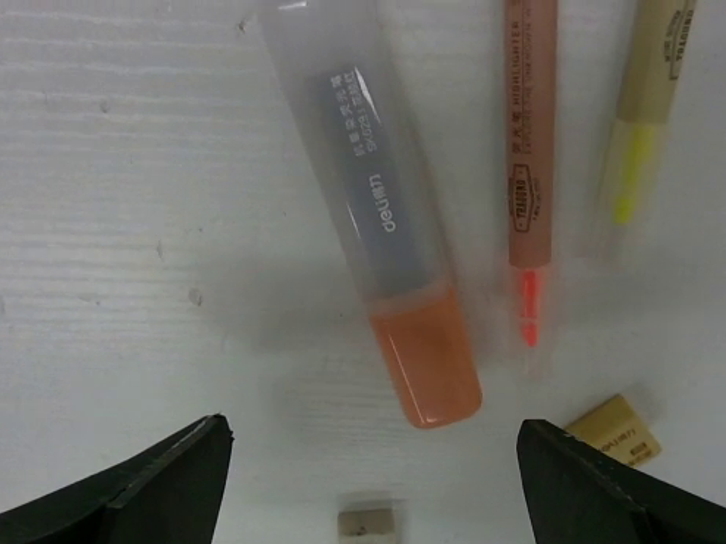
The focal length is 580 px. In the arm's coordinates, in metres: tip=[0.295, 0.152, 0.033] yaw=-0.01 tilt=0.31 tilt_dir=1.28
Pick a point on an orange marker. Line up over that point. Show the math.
Orange marker: pixel (537, 76)
Where the gripper would land: (363, 370)
Gap right in the image ~ 0.040 m
Gap up in the image ~ 0.079 m
Image right, in the arm's axes = (cos(yaw), sin(yaw)) = (cos(-0.01), sin(-0.01)) = (1.000, -0.010)
Image up, in the arm's axes = (-sin(yaw), cos(yaw)) = (0.010, 1.000)
Move = gap right * image right + gap up * image up = 0.040 * (1.000, -0.010) + 0.079 * (0.010, 1.000) = (0.041, 0.079) m
Target = tip + move = (0.295, 0.152) + (0.041, 0.079) = (0.336, 0.231) m
Length of the move = sqrt(0.041**2 + 0.079**2) = 0.089 m
Lined up to begin with (within 0.02 m)? 0.089 >= 0.02, so no
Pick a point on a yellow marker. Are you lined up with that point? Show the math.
Yellow marker: pixel (657, 66)
Where the gripper would land: (363, 370)
Gap right in the image ~ 0.067 m
Gap up in the image ~ 0.081 m
Image right, in the arm's axes = (cos(yaw), sin(yaw)) = (cos(-0.01), sin(-0.01)) = (1.000, -0.010)
Image up, in the arm's axes = (-sin(yaw), cos(yaw)) = (0.010, 1.000)
Move = gap right * image right + gap up * image up = 0.067 * (1.000, -0.010) + 0.081 * (0.010, 1.000) = (0.068, 0.080) m
Target = tip + move = (0.295, 0.152) + (0.068, 0.080) = (0.363, 0.232) m
Length of the move = sqrt(0.068**2 + 0.080**2) = 0.105 m
Lined up (within 0.02 m)? 0.105 >= 0.02, so no
